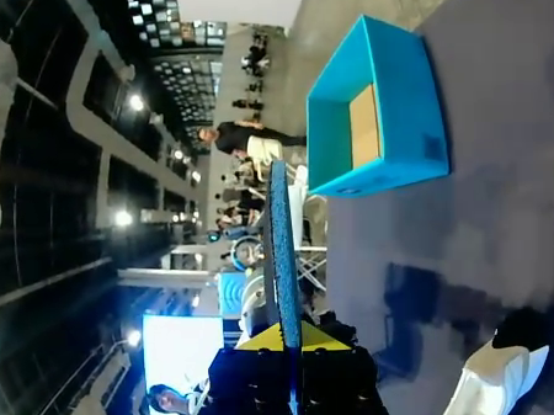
What's the depth of the surface at 181,262 in this frame?
(A) 13.72 meters
(B) 9.60 meters
(C) 6.72 meters
C
What's the depth of the surface at 404,351 in this frame?
(A) 0.12 meters
(B) 0.43 meters
(C) 0.23 meters
B
What's the depth of the surface at 186,152 in this frame?
(A) 5.02 meters
(B) 10.97 meters
(C) 7.42 meters
C
What's the depth of the surface at 485,357 in this frame?
(A) 0.30 meters
(B) 0.53 meters
(C) 0.17 meters
(D) 0.93 meters
C
What's the depth of the surface at 118,303 in this frame?
(A) 5.57 meters
(B) 2.76 meters
A
What's the depth of the surface at 278,41 in this frame?
(A) 2.72 meters
(B) 5.71 meters
B
Estimate the camera's range to the surface at 229,283.
(A) 9.50 meters
(B) 6.53 meters
(C) 4.50 meters
(D) 3.09 meters
D
